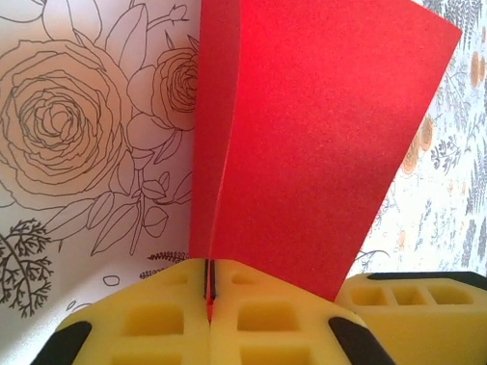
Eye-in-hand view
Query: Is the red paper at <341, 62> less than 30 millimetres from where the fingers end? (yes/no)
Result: No.
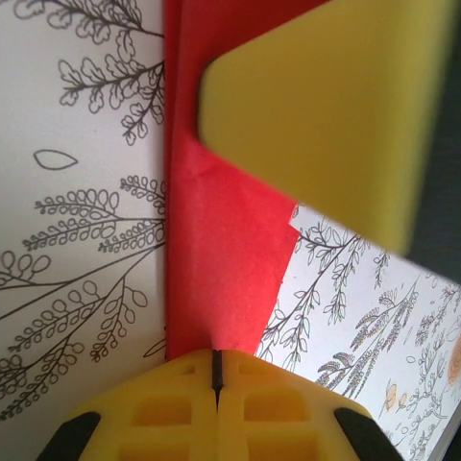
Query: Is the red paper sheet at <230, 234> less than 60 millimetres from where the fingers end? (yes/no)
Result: Yes.
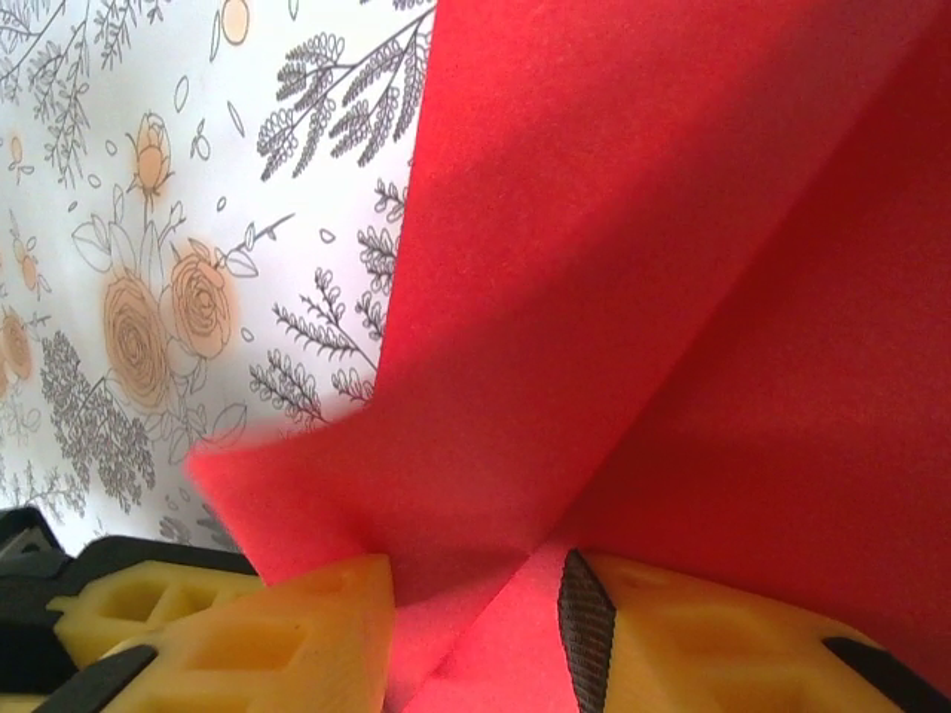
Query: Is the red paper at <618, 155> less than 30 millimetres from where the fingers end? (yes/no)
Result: No.
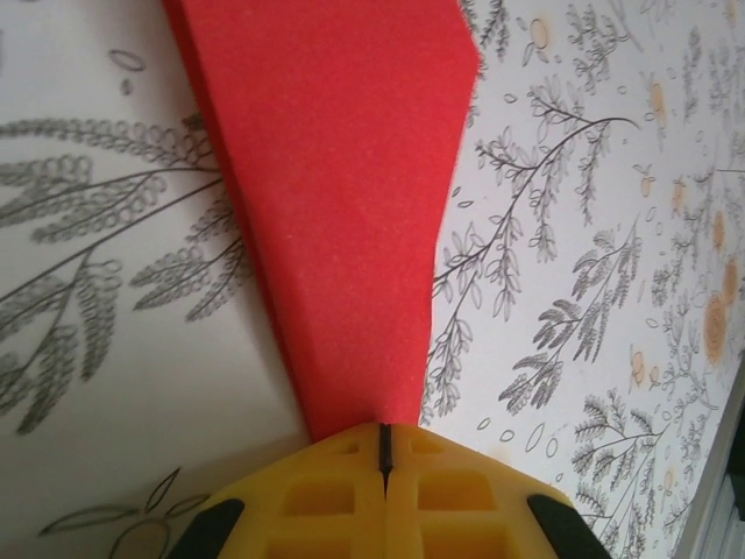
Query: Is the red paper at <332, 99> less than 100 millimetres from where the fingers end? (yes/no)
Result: Yes.
